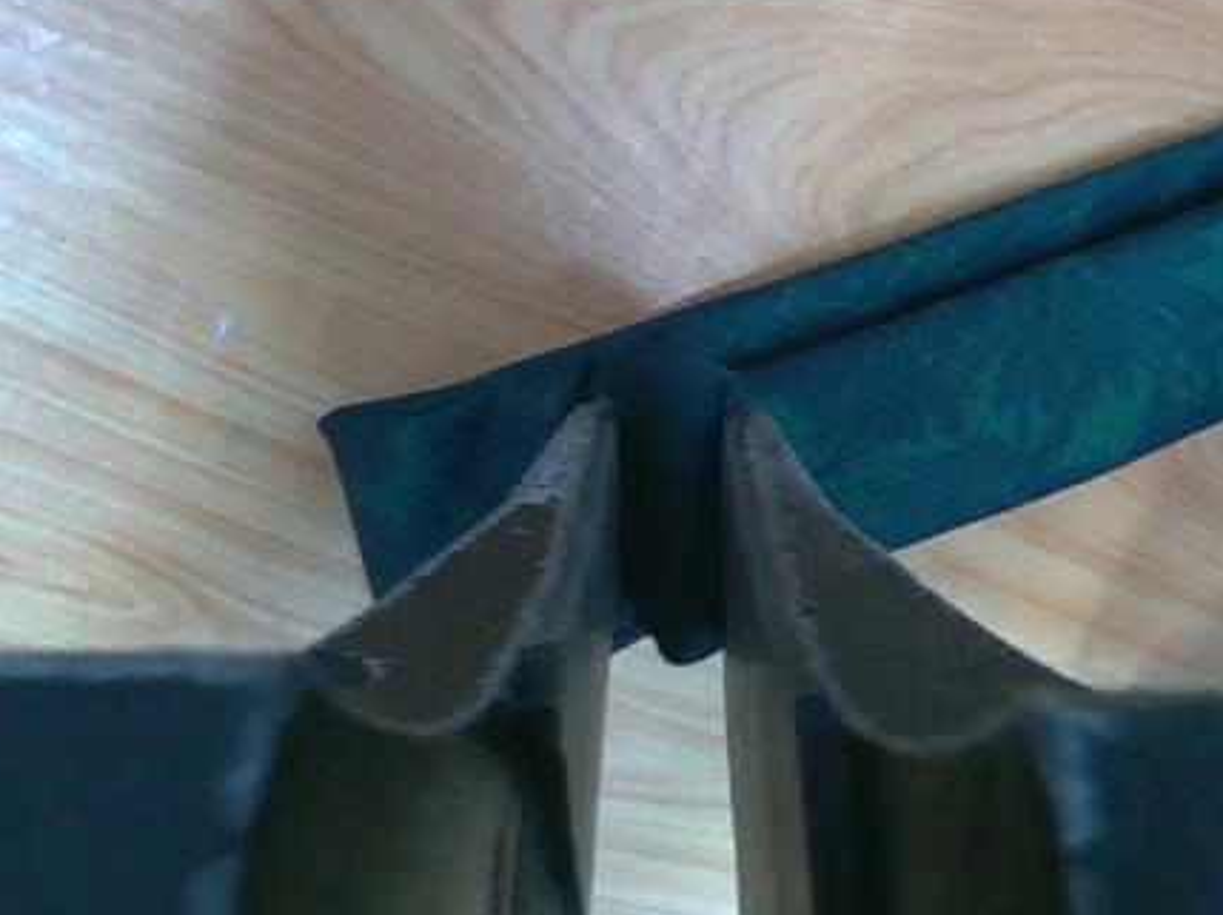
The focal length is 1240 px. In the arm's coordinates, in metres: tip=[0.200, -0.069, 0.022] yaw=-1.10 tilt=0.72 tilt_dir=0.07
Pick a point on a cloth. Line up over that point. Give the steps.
Cloth: at (1016, 349)
Spot straight below the gripper: (669, 432)
Error right in the image ≈ 0.054 m
Error up in the image ≈ 0.004 m
Image right, in the arm's axes = (cos(yaw), sin(yaw)) = (cos(-1.10), sin(-1.10)) = (0.454, -0.891)
Image up, in the arm's axes = (-sin(yaw), cos(yaw)) = (0.891, 0.454)
Move = error right × image right + error up × image up = 0.054 × (0.454, -0.891) + 0.004 × (0.891, 0.454) = (0.028, -0.046) m
Goal = tip + move = (0.200, -0.069) + (0.028, -0.046) = (0.228, -0.115) m
Length of the move = √(0.028² + (-0.046)²) = 0.054 m
Lined up before the move (within 0.02 m)? 0.054 ≥ 0.02, so no
